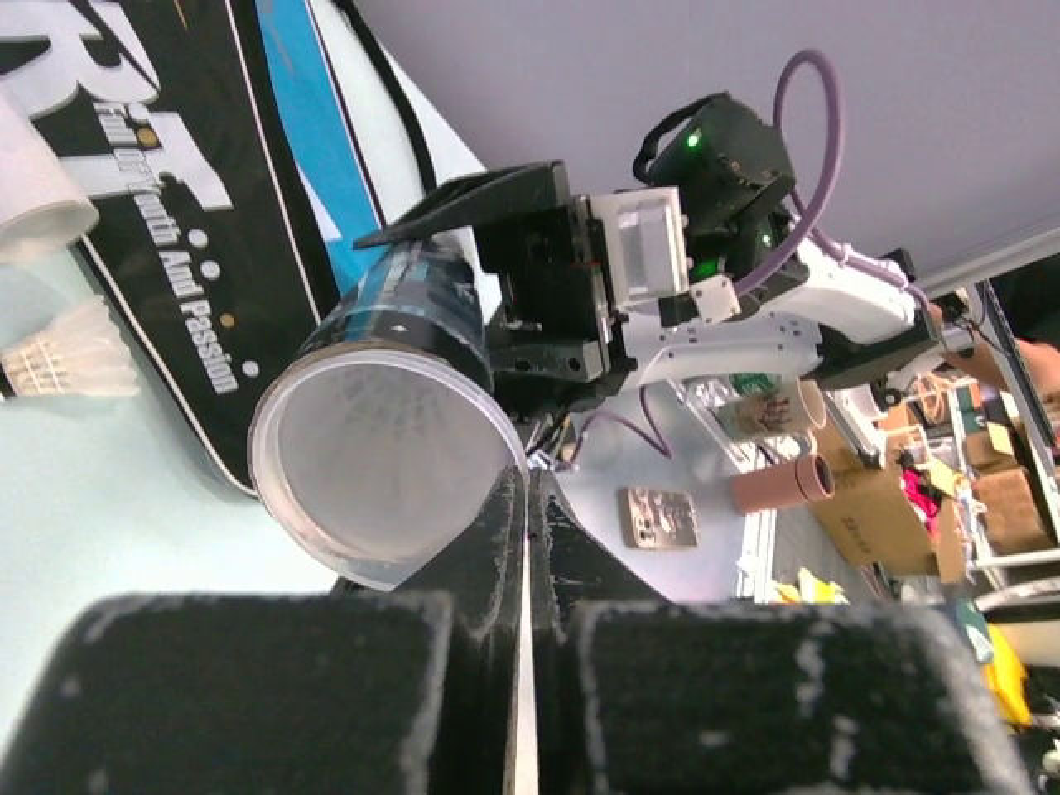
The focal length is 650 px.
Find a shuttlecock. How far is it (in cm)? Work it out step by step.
Location: (78, 356)
Edge pixels: (66, 311), (69, 392)
Size in pixels = sqrt((69 - 66)^2 + (392 - 311)^2) = 81 px
Real size ≈ 4.8 cm
Depth = focal length * real size / size in pixels = 650 * 4.8 / 81 = 38.5 cm
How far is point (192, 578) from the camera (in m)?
0.419
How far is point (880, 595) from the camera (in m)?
3.557
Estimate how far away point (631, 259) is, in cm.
29.8
